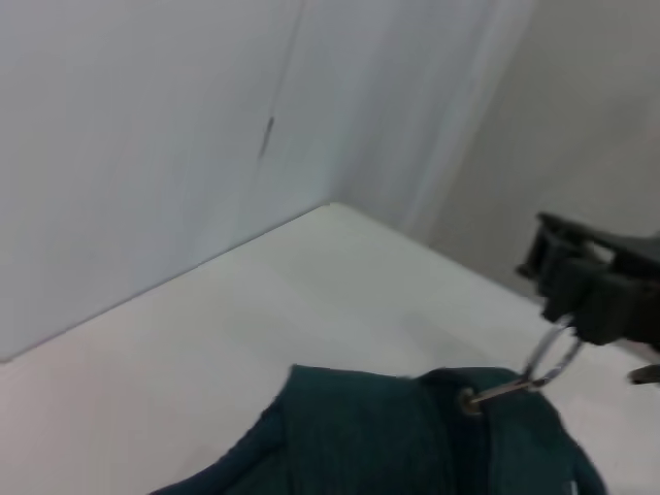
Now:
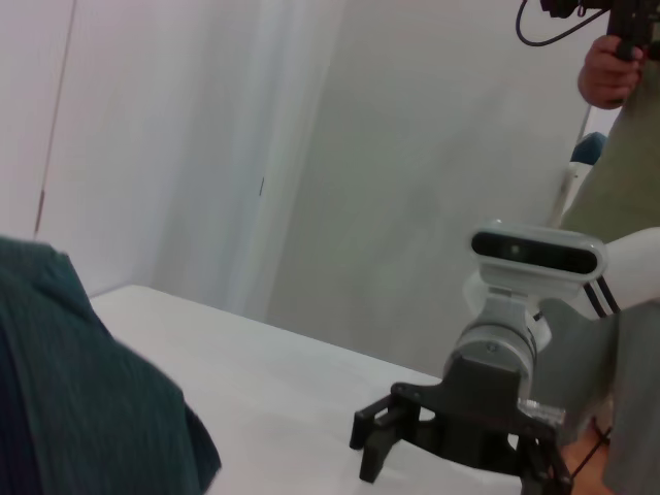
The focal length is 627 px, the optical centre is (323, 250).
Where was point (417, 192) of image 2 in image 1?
[644, 106]
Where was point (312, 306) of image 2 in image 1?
[490, 216]
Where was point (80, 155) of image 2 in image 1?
[312, 75]
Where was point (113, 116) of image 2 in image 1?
[351, 27]
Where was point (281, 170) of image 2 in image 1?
[491, 66]
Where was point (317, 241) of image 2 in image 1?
[510, 146]
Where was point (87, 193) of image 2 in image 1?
[310, 115]
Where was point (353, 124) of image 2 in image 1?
[584, 14]
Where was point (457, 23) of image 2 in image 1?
out of view
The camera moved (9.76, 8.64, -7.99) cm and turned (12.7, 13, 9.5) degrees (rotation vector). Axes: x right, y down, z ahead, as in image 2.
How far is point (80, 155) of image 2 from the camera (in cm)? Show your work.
Same point in image 1: (312, 75)
Lens distortion: small
With the camera's turn undone = (312, 75) rotated by (-12.7, -13, -9.5) degrees = (152, 231)
Shift in y = 231 − 155 = 76 px
Pixels from centre = 231 − 250 = -19 px
Depth = (focal length × move down − pixels from centre × move ahead) / shift = (627 × 8.64 − (-19) × (-7.99)) / 76 = (5417.28 − 151.81) / 76 = 5265.47 / 76 = 69.3 cm
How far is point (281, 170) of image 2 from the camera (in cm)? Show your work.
Same point in image 1: (491, 66)
Lens distortion: small
With the camera's turn undone = (491, 66) rotated by (-12.7, -13, -9.5) degrees = (322, 201)
Shift in x = 322 − 281 = 41 px
Pixels from centre = 322 − 323 = -1 px
Depth = (focal length × move right − pixels from centre × move ahead) / shift = (627 × 9.76 − (-1) × (-7.99)) / 41 = (6119.52 − 7.99) / 41 = 6111.53 / 41 = 149.1 cm
